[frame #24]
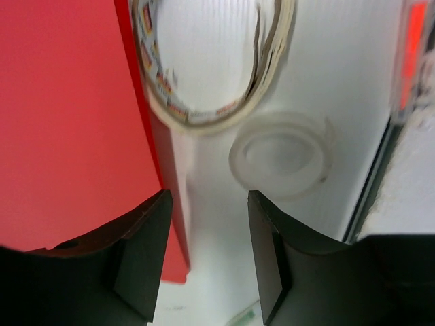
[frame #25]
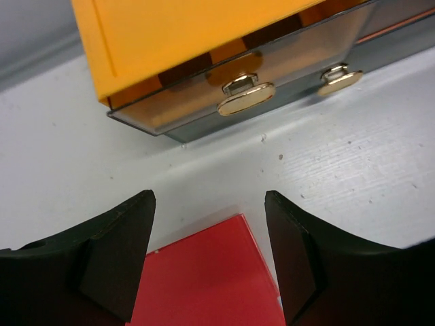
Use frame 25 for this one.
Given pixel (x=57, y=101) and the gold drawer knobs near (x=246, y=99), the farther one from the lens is pixel (x=57, y=101).
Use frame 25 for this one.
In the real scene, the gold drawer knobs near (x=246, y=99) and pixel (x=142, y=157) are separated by 17.4 centimeters, point to point.
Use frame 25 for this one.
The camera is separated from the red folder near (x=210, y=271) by 27.9 centimeters.
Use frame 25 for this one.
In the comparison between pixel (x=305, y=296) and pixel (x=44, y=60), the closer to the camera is pixel (x=305, y=296).
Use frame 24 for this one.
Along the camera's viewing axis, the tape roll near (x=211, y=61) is 13.8 centimeters out.
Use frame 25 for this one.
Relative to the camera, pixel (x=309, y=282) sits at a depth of 7.8 centimeters.
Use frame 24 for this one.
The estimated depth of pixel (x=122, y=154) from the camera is 16.4 centimeters.
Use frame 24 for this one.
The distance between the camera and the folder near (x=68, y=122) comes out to 16.1 centimeters.
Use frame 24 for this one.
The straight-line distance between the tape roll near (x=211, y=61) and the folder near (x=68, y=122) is 9.5 centimeters.
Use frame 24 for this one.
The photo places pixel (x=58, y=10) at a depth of 12.8 centimeters.
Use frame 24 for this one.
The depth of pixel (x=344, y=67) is 13.0 centimeters.
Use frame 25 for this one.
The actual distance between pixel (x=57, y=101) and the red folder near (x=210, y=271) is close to 29.5 centimeters.
